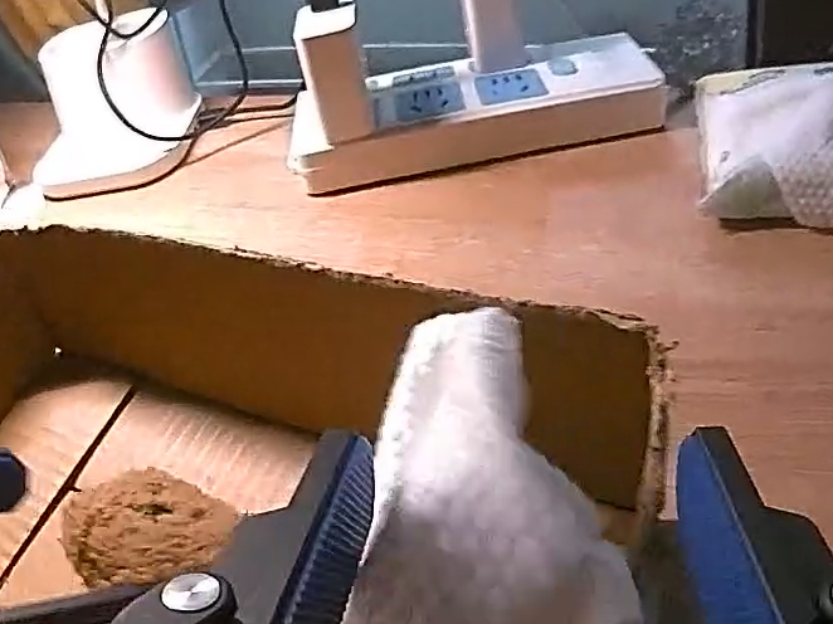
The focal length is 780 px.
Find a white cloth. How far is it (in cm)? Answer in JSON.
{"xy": [488, 562], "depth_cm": 11.7}
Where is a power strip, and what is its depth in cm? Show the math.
Pixel: (580, 91)
Edges: (290, 146), (662, 74)
Span in pixels = √((662 - 290)² + (146 - 74)²) = 379 px
Actual span ≈ 19.1 cm
Distance from the camera = focal length · actual span / span in pixels = 780 · 19.1 / 379 = 39.3 cm
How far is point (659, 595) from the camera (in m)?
0.198
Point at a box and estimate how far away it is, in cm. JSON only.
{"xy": [91, 352], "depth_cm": 28.3}
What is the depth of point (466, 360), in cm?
14.6
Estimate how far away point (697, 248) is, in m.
0.316
